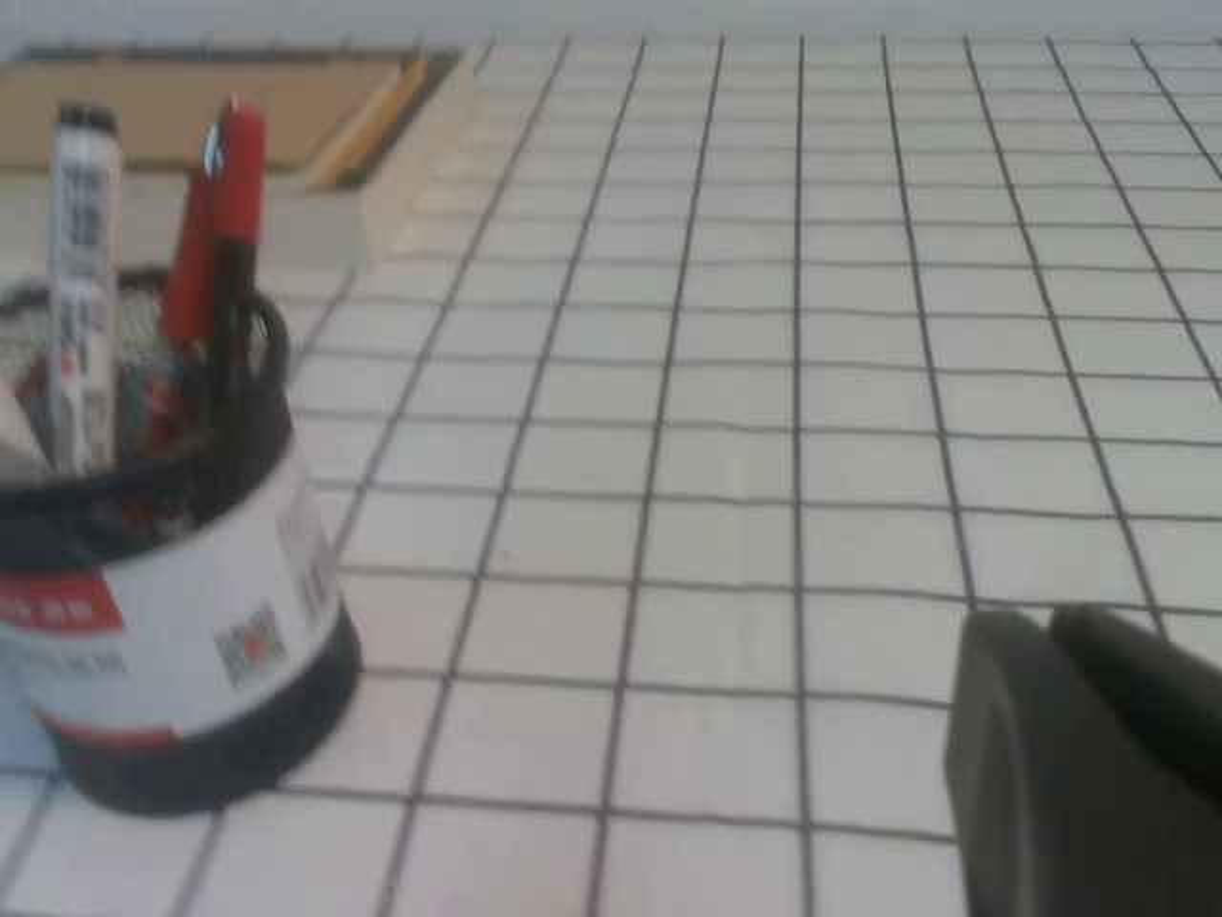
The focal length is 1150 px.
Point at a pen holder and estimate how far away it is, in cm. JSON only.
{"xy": [180, 635], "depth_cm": 25.8}
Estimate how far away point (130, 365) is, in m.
0.292
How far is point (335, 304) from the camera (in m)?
0.482
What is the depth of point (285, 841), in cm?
28.0
